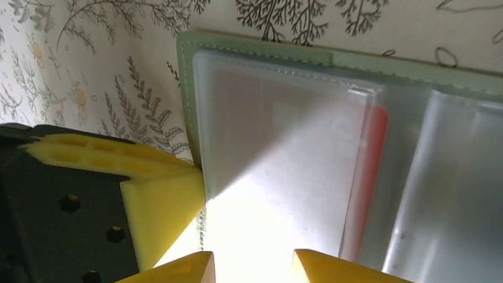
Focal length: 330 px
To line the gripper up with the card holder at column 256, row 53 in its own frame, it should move 0.1 cm right and 5.3 cm up.
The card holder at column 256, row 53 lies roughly 6.3 cm from the fingertips.
